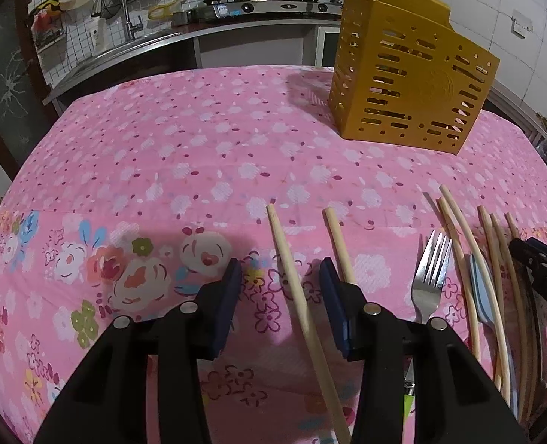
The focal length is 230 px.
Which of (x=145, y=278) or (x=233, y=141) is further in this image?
(x=233, y=141)

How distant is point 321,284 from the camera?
0.114 meters

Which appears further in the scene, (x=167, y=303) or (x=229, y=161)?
(x=229, y=161)

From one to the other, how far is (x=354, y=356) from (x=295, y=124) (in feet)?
0.636

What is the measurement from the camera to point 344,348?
0.066 m

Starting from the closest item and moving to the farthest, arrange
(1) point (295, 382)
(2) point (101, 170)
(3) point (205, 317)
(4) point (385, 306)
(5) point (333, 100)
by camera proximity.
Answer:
(3) point (205, 317), (1) point (295, 382), (4) point (385, 306), (2) point (101, 170), (5) point (333, 100)

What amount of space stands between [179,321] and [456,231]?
188 mm

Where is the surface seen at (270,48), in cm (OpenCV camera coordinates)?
(-1.8, -79.6, 84.4)

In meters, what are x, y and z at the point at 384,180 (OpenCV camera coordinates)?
(0.087, -0.032, 0.164)

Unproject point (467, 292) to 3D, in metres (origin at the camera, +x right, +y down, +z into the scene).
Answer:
(0.128, 0.050, 0.108)

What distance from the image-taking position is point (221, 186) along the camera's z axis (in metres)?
0.157

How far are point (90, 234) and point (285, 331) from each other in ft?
0.489

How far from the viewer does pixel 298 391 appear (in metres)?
0.089

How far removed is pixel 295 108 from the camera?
0.219 meters

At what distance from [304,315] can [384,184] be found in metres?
0.116

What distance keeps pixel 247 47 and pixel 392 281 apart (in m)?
1.048

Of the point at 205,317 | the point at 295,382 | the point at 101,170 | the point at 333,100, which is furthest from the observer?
the point at 333,100

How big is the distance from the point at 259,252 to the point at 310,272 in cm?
3.1

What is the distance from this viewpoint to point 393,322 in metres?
0.067

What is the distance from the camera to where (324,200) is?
0.499 ft

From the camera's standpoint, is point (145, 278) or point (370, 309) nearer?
point (370, 309)

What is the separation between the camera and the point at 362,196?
0.154 meters

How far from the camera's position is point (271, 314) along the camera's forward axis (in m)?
0.112
